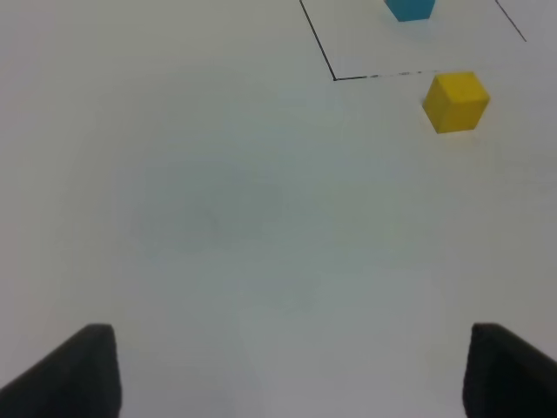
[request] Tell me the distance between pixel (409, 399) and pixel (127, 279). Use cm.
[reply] 21.3 cm
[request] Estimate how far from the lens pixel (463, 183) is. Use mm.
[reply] 466 mm
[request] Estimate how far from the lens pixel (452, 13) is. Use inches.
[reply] 24.5 in
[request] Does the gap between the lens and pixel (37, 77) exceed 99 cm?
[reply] no
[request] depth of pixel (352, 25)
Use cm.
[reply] 59.4 cm
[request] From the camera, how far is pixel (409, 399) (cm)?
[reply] 35.1 cm
